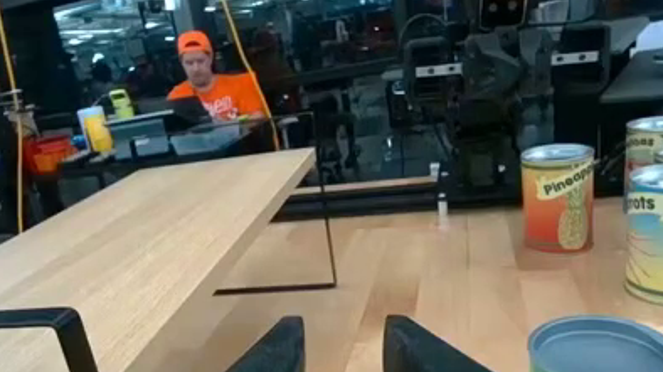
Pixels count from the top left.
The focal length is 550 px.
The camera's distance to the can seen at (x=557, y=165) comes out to 51.7 centimetres.
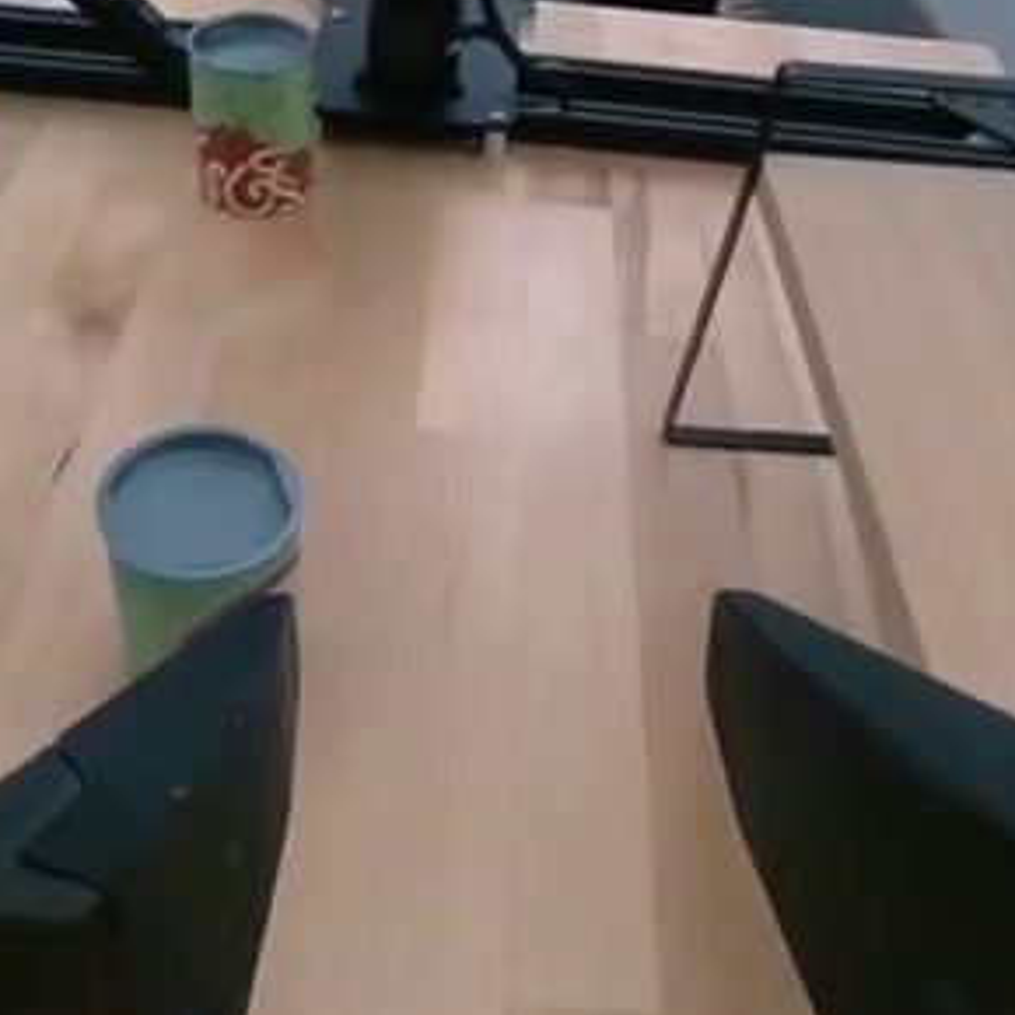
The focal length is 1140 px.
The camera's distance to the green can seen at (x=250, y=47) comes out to 56.4 centimetres.
